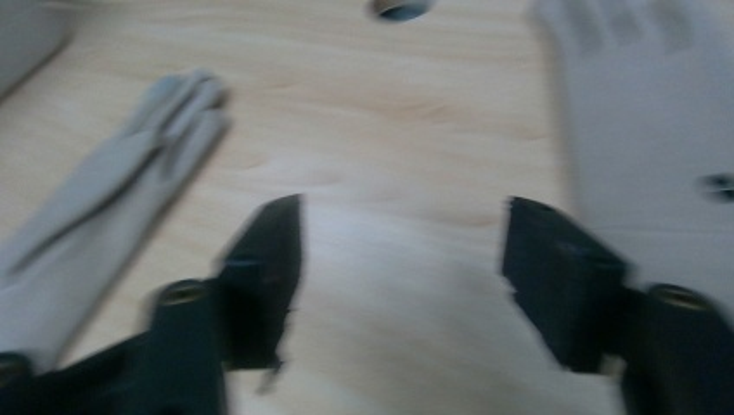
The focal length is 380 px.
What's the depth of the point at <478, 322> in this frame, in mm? approximately 156 mm
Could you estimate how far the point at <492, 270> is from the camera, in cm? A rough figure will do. approximately 17 cm
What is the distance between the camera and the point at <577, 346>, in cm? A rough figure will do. approximately 8 cm
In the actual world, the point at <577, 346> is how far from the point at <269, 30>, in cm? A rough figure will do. approximately 30 cm
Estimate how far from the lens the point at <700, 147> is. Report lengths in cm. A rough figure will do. approximately 17 cm
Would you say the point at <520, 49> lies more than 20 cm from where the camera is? yes
